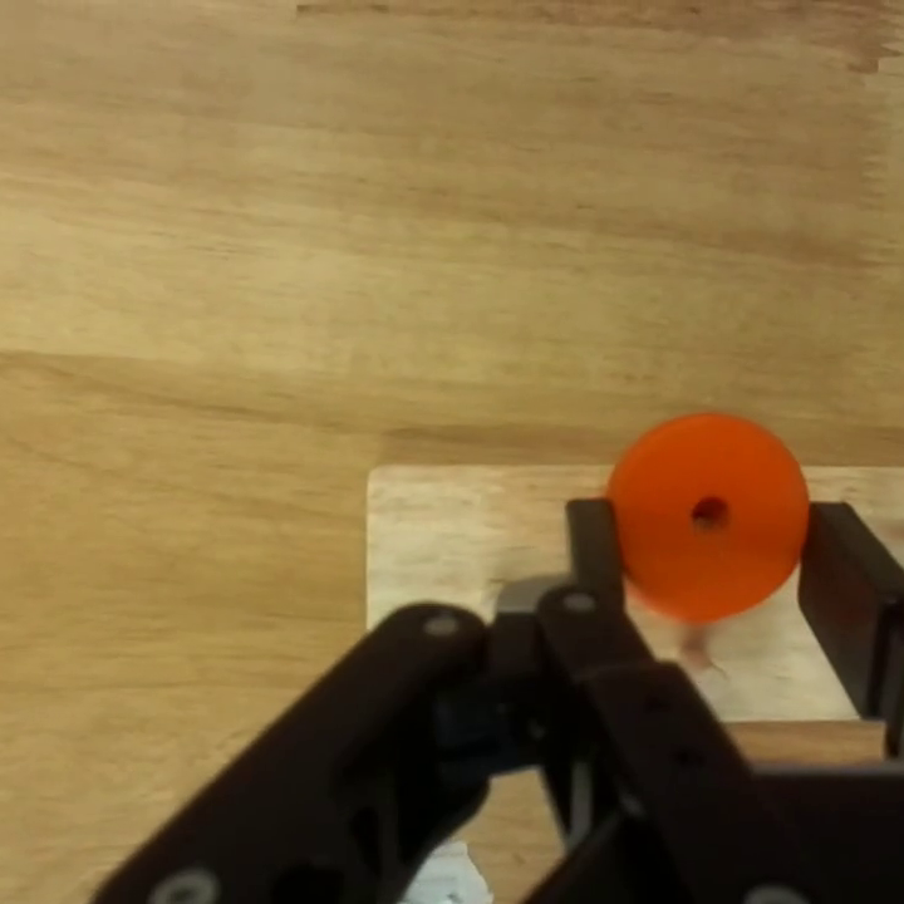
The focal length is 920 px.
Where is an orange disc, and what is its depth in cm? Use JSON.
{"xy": [707, 494], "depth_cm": 16.2}
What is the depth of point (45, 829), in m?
0.195
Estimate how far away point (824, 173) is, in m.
0.208
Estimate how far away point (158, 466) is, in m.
0.198
